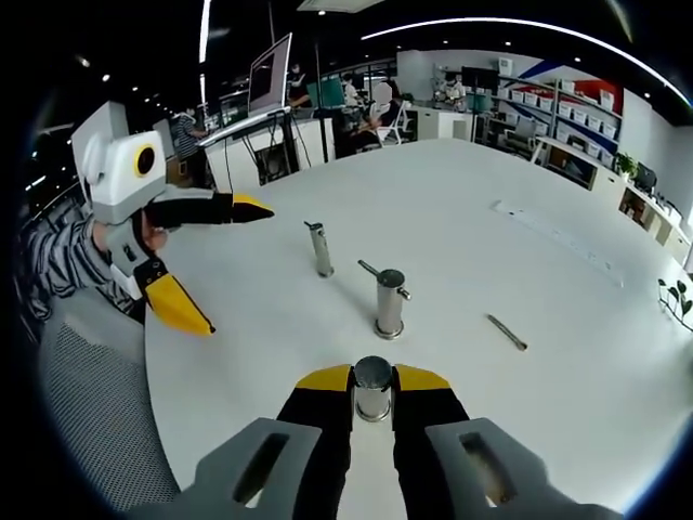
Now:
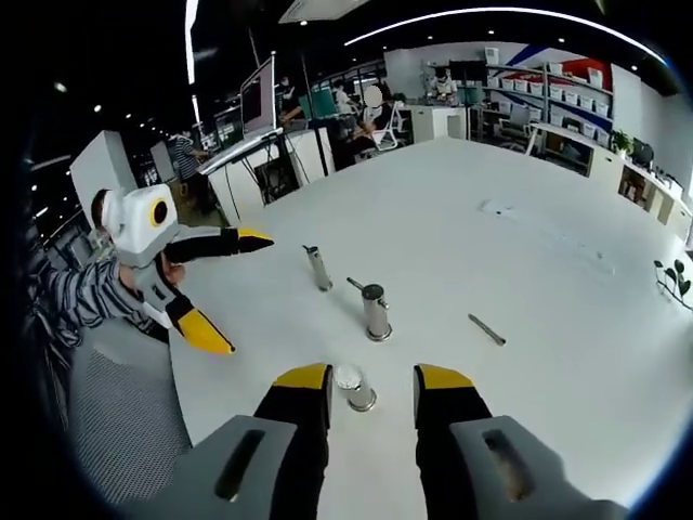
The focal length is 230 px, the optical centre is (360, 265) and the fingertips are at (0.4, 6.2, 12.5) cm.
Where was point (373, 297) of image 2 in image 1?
[391, 284]
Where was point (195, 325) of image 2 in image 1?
[167, 295]
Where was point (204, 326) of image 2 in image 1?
[178, 298]
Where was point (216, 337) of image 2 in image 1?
[192, 313]
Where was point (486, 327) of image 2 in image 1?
[506, 329]
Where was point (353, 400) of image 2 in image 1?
[363, 407]
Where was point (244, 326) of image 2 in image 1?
[229, 306]
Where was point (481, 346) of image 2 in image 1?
[501, 350]
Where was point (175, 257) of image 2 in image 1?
[158, 220]
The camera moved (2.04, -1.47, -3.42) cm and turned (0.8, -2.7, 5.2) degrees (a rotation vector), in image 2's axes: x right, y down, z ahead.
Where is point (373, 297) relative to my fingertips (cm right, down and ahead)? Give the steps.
In image 1: (391, 284)
Lens distortion: small
Corrected for the turn = (391, 284) rotated by (-0.8, 2.7, -5.2) degrees = (404, 284)
Disparity in x = 404 − 373 = 31 px
Pixels from centre = 404 − 360 = 44 px
Depth = (focal length × move right − pixels from centre × move ahead) / disparity = (230 × 2.04 − 44 × (-3.42)) / 31 = (469.2 − (-150.48)) / 31 = 619.68 / 31 = 20.0 cm
Right of the camera = (x − centre x) × depth / focal length = (373 − 360) × 20.0 / 230 = 1.1 cm
Down from the camera = (y − centre y) × depth / focal length = (297 − 265) × 20.0 / 230 = 2.8 cm
From the fingertips = (right, down, depth) − fingertips = (1.1, 2.8, 20.0) − (0.4, 6.2, 12.5) = (0.7, -3.4, 7.5) cm
Would the fingertips close on that exact spot? no
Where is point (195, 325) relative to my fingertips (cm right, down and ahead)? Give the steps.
In image 1: (167, 295)
Lens distortion: noticeable, but triangulation still works here
Corrected for the turn = (167, 295) rotated by (-0.8, 2.7, -5.2) degrees = (188, 313)
Disparity in y = 313 − 325 = -12 px
Pixels from centre = 313 − 265 = 48 px
Depth = (focal length × move down − pixels from centre × move ahead) / disparity = (230 × (-1.47) − 48 × (-3.42)) / (-12) = (-338.1 − (-164.16)) / (-12) = -173.94 / (-12) = 14.5 cm
Right of the camera ≈ -13.2 cm
Down from the camera ≈ 4.8 cm
From the fingertips = (right, down, depth) − fingertips = (-13.2, 4.8, 14.5) − (0.4, 6.2, 12.5) = (-13.6, -1.4, 2.0) cm
Would the fingertips close on that exact spot? no
